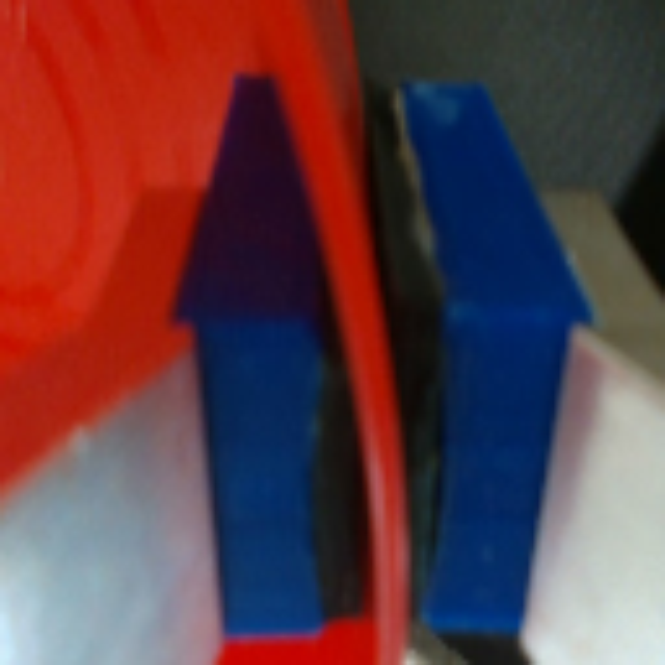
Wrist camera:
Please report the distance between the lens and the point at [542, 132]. 0.291 metres
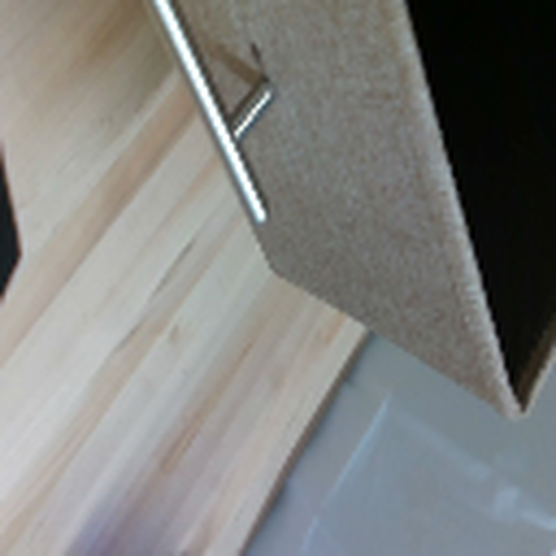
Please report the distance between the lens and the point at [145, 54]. 0.540 metres
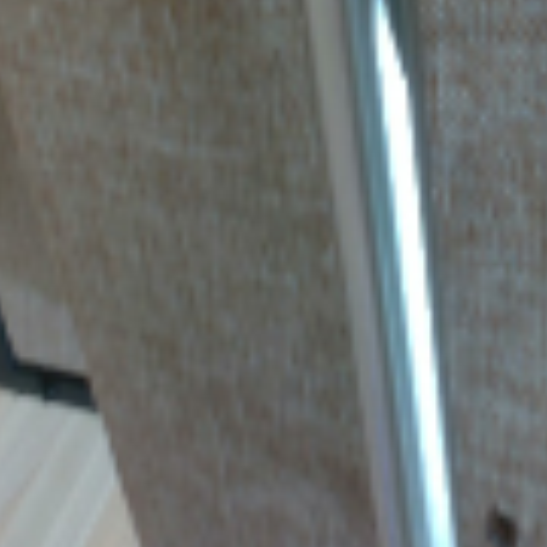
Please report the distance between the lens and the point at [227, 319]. 0.148 metres
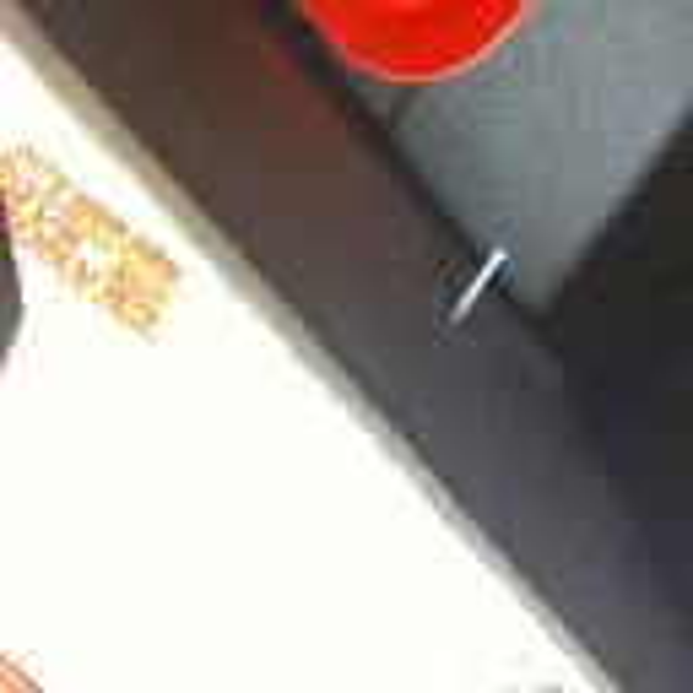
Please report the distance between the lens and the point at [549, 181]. 0.294 metres
